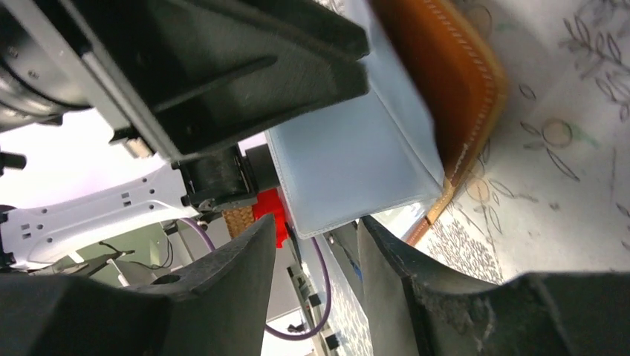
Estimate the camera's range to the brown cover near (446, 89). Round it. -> Roughly 11 centimetres.
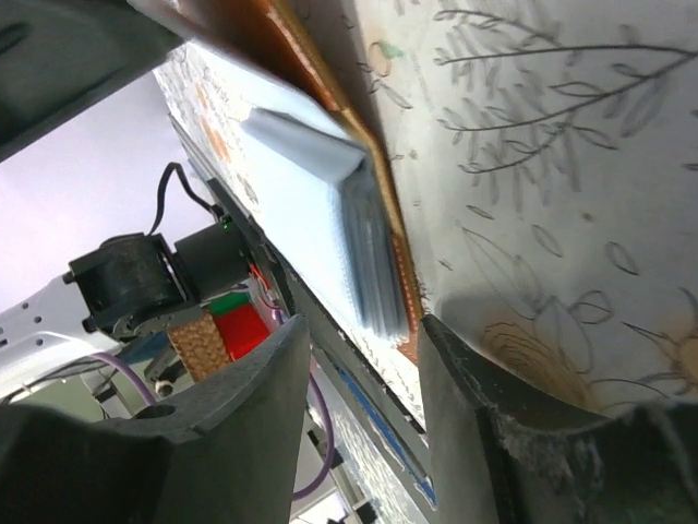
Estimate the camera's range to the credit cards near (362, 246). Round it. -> Roughly 15 centimetres.
